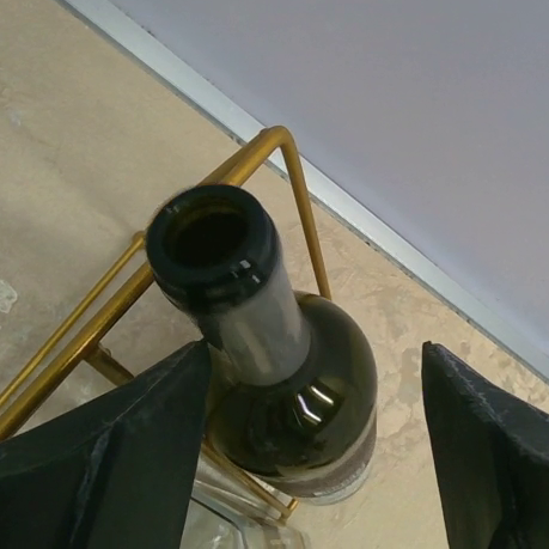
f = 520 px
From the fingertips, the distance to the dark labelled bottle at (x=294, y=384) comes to 0.8 inches.
